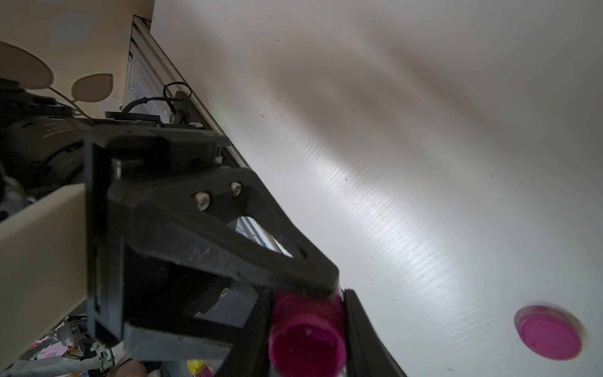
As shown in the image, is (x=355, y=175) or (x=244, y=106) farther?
(x=244, y=106)

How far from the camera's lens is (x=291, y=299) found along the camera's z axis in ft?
0.28

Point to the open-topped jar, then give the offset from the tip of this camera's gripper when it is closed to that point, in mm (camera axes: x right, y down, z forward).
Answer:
(306, 336), offset (1, 4, -13)

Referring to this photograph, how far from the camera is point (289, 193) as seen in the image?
276 millimetres

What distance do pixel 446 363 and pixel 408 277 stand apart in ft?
0.28

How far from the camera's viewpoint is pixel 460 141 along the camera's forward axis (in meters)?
0.17

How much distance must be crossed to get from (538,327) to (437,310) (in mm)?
67

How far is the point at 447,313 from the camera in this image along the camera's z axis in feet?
0.66

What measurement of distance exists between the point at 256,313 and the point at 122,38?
24.00 inches

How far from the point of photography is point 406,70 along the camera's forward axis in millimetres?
185

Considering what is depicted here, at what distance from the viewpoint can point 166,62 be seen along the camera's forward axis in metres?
0.38

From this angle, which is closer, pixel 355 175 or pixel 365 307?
pixel 355 175

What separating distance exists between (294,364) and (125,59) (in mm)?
643

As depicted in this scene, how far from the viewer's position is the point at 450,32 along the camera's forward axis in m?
0.17

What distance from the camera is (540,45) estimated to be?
0.14 meters

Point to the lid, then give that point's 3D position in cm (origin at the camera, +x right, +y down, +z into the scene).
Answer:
[547,333], at (18.4, 10.3, 15.8)

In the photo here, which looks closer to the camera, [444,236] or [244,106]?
[444,236]

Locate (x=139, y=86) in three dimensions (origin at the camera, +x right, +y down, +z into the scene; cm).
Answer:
(-34.8, -19.8, 44.9)

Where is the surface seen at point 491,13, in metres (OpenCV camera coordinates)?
(0.136, -0.116, 0.151)
